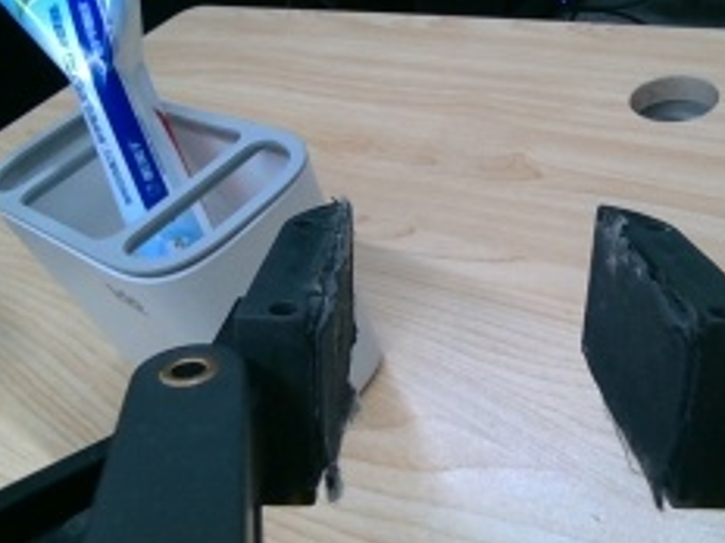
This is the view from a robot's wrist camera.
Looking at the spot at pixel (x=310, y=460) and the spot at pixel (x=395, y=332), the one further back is the spot at pixel (x=395, y=332).
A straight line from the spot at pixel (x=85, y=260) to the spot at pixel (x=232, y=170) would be 5.8 centimetres long.
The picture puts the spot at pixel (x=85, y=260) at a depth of 23.4 centimetres.
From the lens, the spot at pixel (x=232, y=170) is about 24.9 centimetres away.
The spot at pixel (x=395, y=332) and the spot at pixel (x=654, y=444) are 23.8 centimetres apart.
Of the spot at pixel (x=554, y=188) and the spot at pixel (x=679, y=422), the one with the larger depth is the spot at pixel (x=554, y=188).
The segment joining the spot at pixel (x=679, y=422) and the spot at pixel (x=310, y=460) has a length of 4.2 centimetres.
